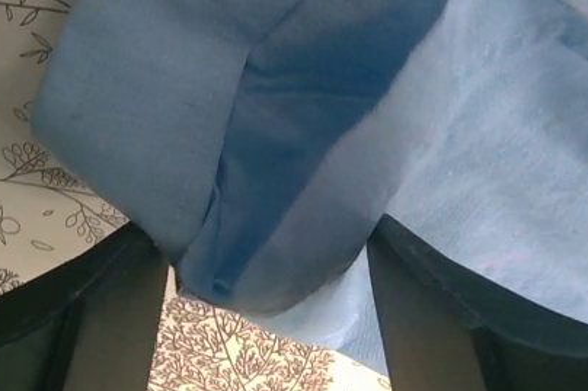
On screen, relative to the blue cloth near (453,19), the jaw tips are lower.
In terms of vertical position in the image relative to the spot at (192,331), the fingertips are further up.
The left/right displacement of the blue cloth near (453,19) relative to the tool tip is 4.5cm right.
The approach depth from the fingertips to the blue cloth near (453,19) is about 3.3cm.
